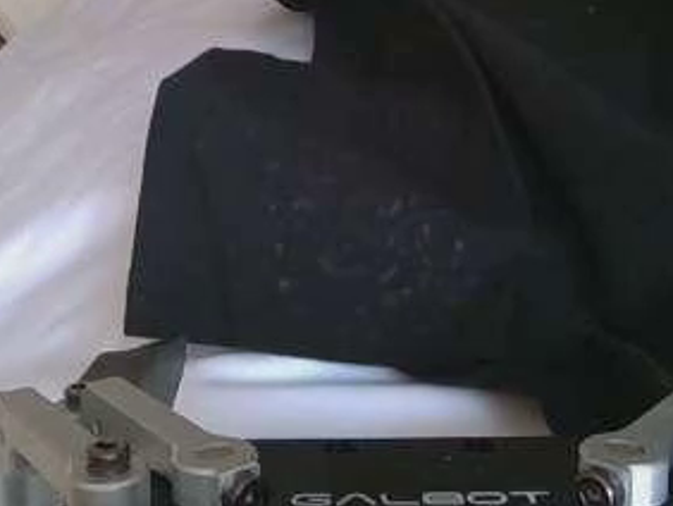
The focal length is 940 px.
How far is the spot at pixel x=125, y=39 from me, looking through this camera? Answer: Depth: 74.1 cm.
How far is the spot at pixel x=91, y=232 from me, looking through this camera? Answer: Depth: 40.5 cm.
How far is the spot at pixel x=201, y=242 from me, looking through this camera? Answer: Depth: 28.2 cm.
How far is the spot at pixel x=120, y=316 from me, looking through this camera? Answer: Depth: 32.6 cm.
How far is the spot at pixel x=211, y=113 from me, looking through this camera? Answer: Depth: 29.5 cm.
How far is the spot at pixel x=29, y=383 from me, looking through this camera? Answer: Depth: 32.4 cm.
